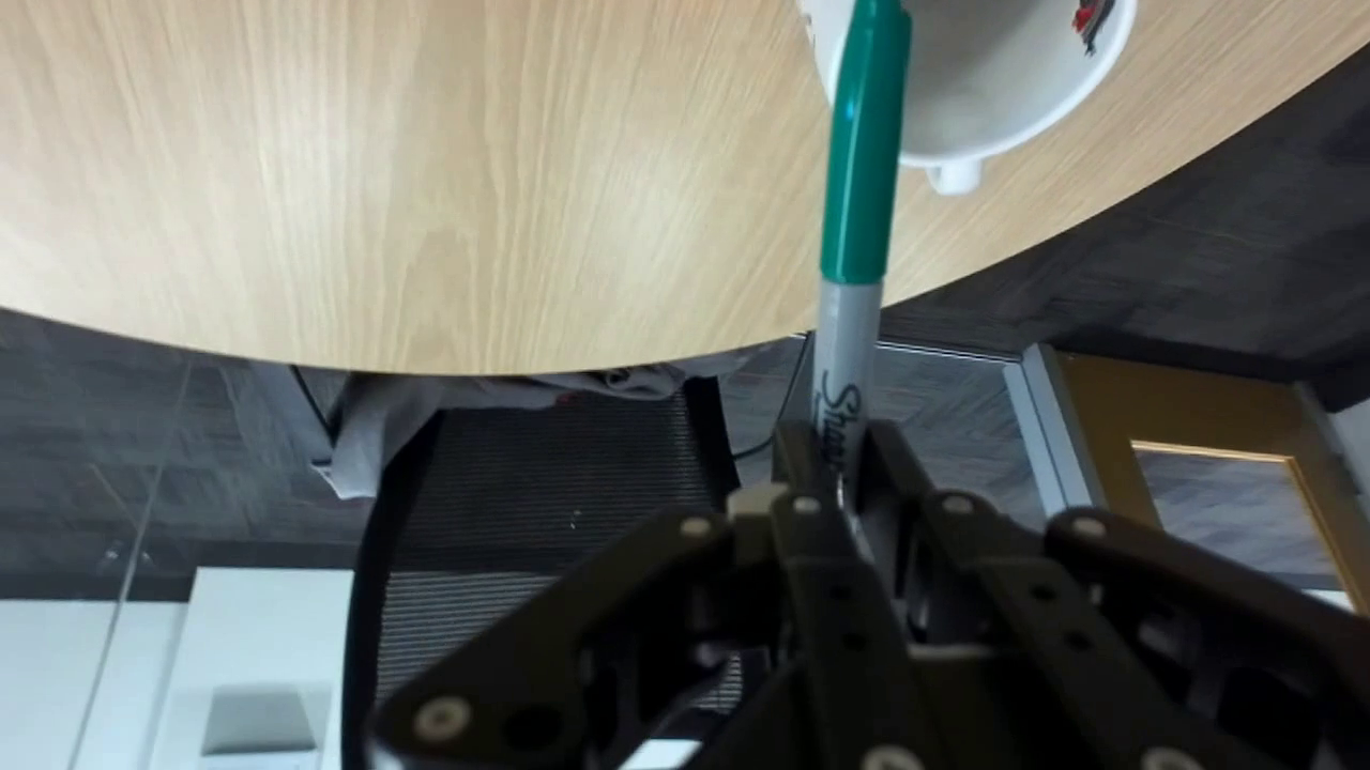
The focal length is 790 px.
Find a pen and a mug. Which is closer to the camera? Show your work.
Pen: pixel (868, 103), depth ≈ 14.4 cm
Mug: pixel (1010, 57), depth ≈ 27.1 cm
Comparison: 14.4 < 27.1
Answer: pen
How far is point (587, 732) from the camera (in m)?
0.09
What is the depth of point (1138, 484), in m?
2.02
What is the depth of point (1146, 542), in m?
0.12
